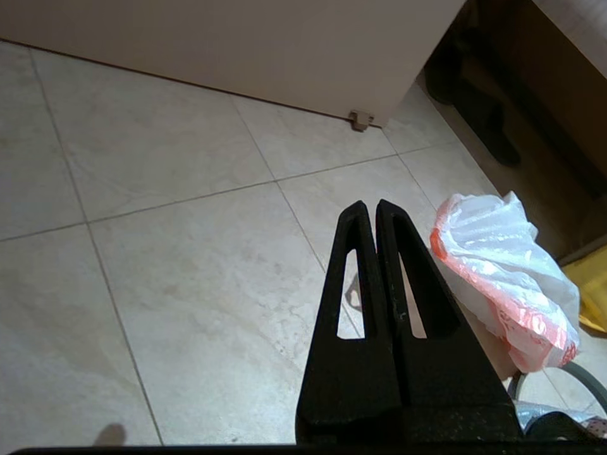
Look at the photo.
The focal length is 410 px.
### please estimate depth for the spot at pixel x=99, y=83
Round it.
about 73 centimetres

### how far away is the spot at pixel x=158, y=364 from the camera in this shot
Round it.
about 53 centimetres

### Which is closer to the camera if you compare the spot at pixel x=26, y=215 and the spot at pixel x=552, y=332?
the spot at pixel x=552, y=332

